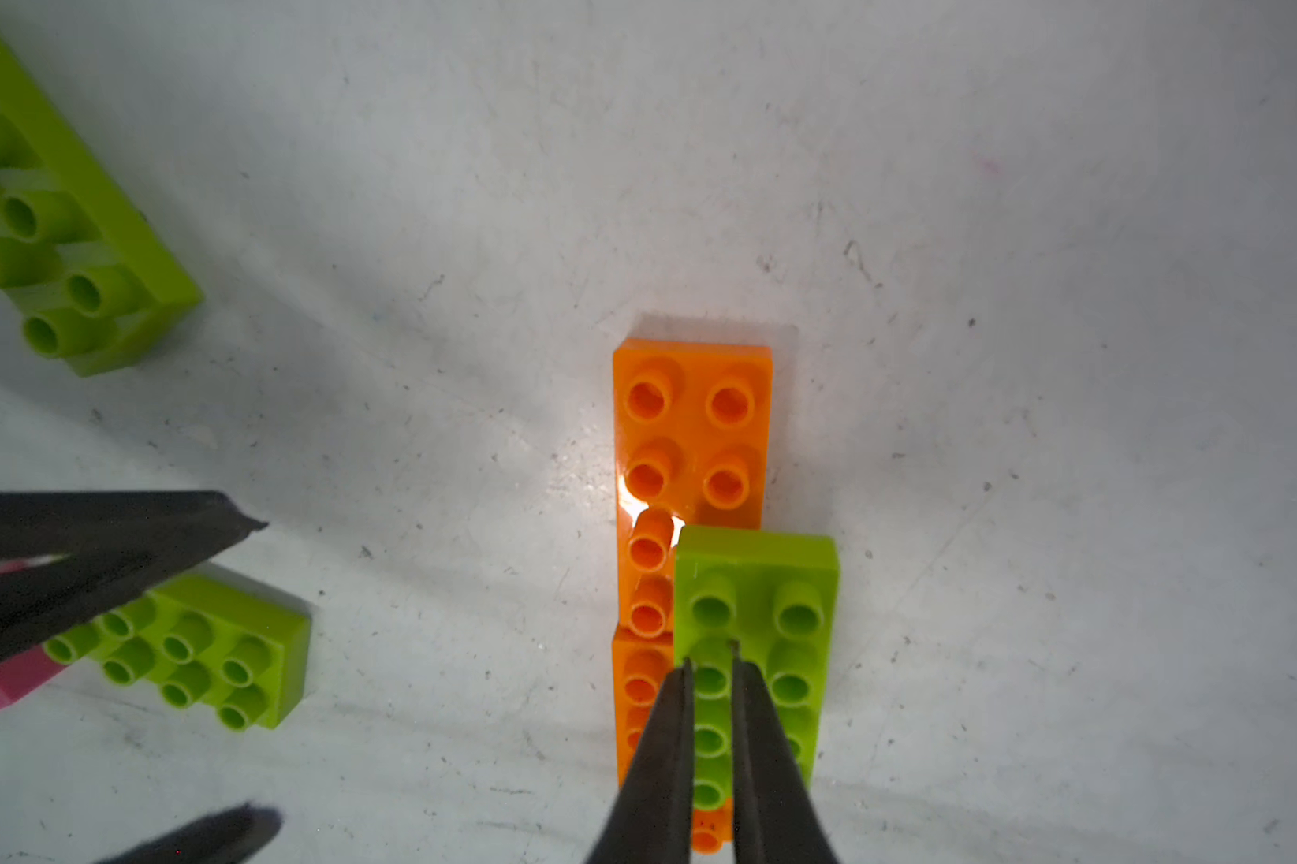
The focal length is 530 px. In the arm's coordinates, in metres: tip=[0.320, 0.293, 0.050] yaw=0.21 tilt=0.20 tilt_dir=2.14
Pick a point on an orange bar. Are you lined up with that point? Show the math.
Orange bar: pixel (688, 430)
Going straight down, the gripper lands at: (722, 651)
Error right in the picture ≈ -0.009 m
Error up in the picture ≈ 0.040 m
Picture right, in the arm's axes = (cos(yaw), sin(yaw)) = (cos(0.21), sin(0.21)) = (0.978, 0.208)
Picture up, in the arm's axes = (-sin(yaw), cos(yaw)) = (-0.208, 0.978)
Move = error right × picture right + error up × picture up = -0.009 × (0.978, 0.208) + 0.040 × (-0.208, 0.978) = (-0.017, 0.037) m
Target = tip + move = (0.320, 0.293) + (-0.017, 0.037) = (0.303, 0.330) m
Length of the move = √((-0.017)² + 0.037²) = 0.041 m
Lined up (within 0.02 m)? 0.041 ≥ 0.02, so no
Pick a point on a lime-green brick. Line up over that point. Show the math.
Lime-green brick: pixel (791, 578)
Going straight down, the gripper lands at: (722, 651)
Error right in the picture ≈ 0.013 m
Error up in the picture ≈ 0.016 m
Picture right, in the arm's axes = (cos(yaw), sin(yaw)) = (cos(0.21), sin(0.21)) = (0.978, 0.208)
Picture up, in the arm's axes = (-sin(yaw), cos(yaw)) = (-0.208, 0.978)
Move = error right × picture right + error up × picture up = 0.013 × (0.978, 0.208) + 0.016 × (-0.208, 0.978) = (0.009, 0.018) m
Target = tip + move = (0.320, 0.293) + (0.009, 0.018) = (0.329, 0.311) m
Length of the move = √(0.009² + 0.018²) = 0.02012 m
Lined up before the move (within 0.02 m)? 0.02012 ≥ 0.02, so no
